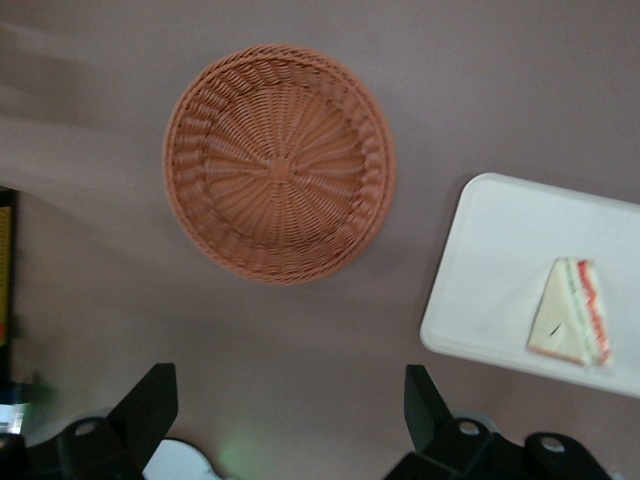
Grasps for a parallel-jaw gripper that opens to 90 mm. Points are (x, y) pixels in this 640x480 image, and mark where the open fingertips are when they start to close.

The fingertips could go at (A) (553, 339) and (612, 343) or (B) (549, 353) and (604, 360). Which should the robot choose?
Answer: A

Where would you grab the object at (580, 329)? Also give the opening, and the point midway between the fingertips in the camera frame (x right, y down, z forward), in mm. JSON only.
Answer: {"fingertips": [[563, 320], [607, 327]], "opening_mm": 62, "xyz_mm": [377, 113, 553]}

